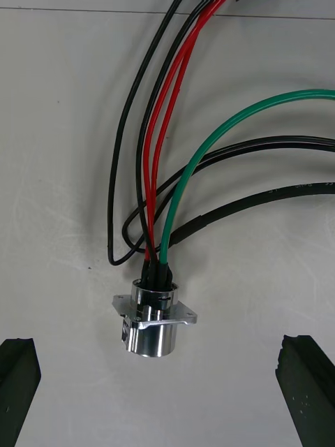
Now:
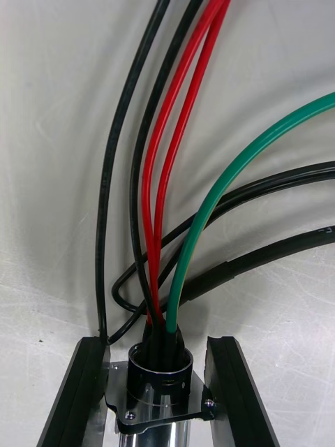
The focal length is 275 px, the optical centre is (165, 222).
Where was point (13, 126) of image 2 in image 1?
[91, 107]
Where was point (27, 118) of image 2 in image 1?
[99, 102]
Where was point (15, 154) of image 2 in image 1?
[90, 124]
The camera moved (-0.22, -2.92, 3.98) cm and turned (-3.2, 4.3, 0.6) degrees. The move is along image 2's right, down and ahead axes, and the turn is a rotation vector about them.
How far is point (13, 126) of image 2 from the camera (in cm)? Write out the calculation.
Same point in image 1: (91, 107)
Lens distortion: small
Without the rotation = (91, 107) rotated by (3.2, -4.3, -0.6) degrees = (65, 86)
Disparity in x = 65 − 13 = 52 px
Pixels from centre = 65 − 165 = -100 px
Depth = (focal length × move right − pixels from centre × move ahead) / disparity = (275 × (-0.22) − (-100) × 3.98) / 52 = (-60.5 − (-398)) / 52 = 337.5 / 52 = 6.5 cm
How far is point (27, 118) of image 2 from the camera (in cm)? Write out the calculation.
Same point in image 1: (99, 102)
Lens distortion: small
Without the rotation = (99, 102) rotated by (3.2, -4.3, -0.6) degrees = (73, 81)
Disparity in x = 73 − 27 = 46 px
Pixels from centre = 73 − 165 = -92 px
Depth = (focal length × move right − pixels from centre × move ahead) / disparity = (275 × (-0.22) − (-92) × 3.98) / 46 = (-60.5 − (-366.16)) / 46 = 305.66 / 46 = 6.6 cm
